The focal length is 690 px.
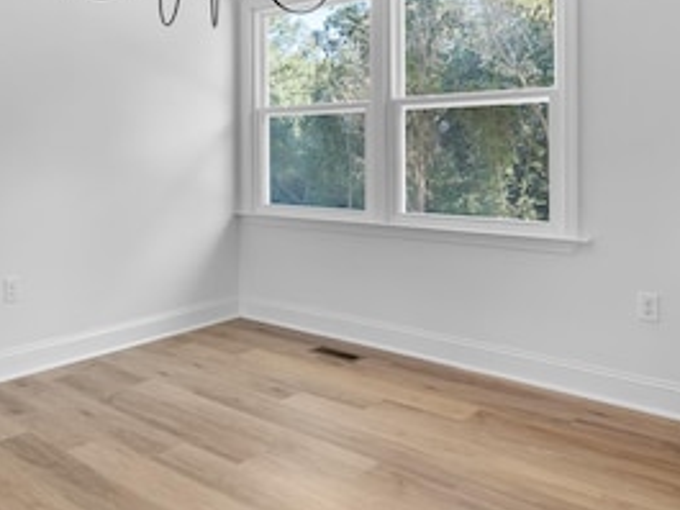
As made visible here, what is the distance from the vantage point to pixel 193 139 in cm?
415

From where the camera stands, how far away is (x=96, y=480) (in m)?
2.39

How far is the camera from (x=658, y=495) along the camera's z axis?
2582 mm

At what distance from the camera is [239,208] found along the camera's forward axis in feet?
14.9

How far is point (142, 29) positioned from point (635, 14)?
8.11 feet

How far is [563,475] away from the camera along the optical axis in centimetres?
268

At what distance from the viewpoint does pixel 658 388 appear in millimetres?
3289

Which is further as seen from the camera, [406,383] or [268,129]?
[268,129]

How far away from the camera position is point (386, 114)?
12.7 feet

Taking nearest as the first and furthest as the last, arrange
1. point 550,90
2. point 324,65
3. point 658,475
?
point 658,475
point 550,90
point 324,65

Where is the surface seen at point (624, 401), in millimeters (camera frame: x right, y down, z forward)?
(1178, 597, 3364)

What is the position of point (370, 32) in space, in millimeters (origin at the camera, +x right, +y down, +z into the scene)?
(156, -1272, 3856)

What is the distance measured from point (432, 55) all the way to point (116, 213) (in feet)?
6.35

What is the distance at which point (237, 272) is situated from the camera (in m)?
4.63

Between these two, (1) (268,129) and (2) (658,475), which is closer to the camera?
(2) (658,475)

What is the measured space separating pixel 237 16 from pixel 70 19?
1.31 meters

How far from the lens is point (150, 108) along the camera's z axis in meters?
3.84

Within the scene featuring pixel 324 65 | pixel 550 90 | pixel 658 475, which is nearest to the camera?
pixel 658 475

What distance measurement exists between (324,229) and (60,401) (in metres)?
1.81

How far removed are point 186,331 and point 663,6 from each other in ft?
9.78

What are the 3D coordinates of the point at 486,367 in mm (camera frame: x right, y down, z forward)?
(676, 528, 3700)

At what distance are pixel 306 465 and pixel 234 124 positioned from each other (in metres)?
2.49

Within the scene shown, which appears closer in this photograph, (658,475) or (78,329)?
(658,475)
